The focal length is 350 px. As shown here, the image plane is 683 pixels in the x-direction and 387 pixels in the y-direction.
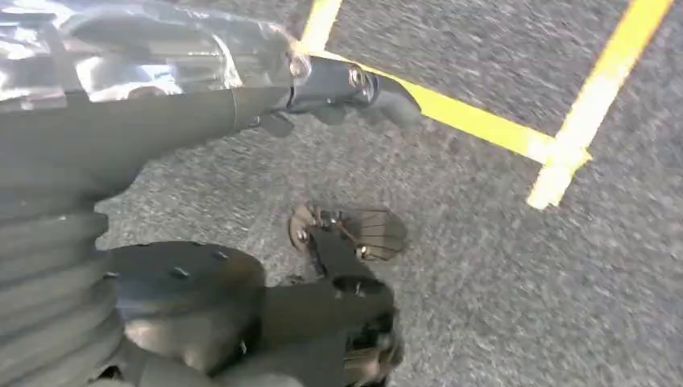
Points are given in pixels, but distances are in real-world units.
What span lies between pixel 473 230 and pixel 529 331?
0.132m

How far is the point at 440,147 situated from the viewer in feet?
1.272

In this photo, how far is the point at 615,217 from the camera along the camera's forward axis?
1.143ft

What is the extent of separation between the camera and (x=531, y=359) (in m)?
0.391

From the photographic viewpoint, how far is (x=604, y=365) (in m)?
0.370

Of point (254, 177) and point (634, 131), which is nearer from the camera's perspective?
point (634, 131)

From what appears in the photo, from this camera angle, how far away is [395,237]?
39.6 cm

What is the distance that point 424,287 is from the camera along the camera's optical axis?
41.4 centimetres

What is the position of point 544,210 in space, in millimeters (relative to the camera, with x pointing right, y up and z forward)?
(211, -16, 366)

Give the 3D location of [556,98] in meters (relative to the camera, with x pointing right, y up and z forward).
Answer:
(0.214, 0.099, 0.349)

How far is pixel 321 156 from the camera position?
16.82 inches

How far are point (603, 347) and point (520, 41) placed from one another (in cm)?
33.7

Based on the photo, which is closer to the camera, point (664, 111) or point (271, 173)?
point (664, 111)

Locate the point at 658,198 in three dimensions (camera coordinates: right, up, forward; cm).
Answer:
(30.6, -0.3, 33.5)

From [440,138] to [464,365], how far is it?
27.3cm

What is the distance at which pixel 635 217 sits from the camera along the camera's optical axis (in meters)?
0.343

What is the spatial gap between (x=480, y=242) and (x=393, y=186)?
11.7 centimetres

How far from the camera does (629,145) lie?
1.104ft

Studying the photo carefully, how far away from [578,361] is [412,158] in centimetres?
29.0

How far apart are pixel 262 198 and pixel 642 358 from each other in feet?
1.526
